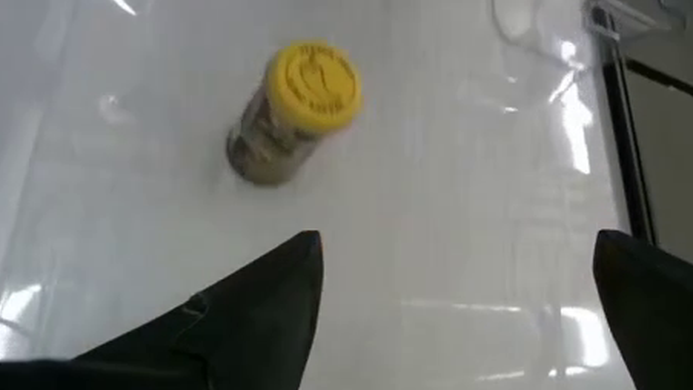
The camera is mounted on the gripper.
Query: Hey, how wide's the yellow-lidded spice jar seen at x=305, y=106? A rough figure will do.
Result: 4 centimeters, roughly.
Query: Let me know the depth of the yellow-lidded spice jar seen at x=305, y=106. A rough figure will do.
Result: The yellow-lidded spice jar seen at x=305, y=106 sits about 24 centimeters away.
